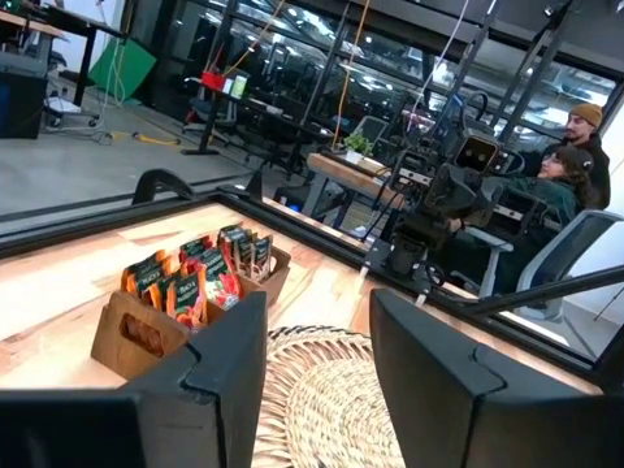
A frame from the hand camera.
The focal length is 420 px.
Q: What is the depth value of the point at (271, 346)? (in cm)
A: 42.2cm.
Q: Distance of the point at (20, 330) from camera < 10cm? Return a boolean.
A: false
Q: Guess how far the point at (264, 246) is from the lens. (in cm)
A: It's about 47.9cm away.
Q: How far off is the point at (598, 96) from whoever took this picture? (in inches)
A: I'd estimate 124.9in.
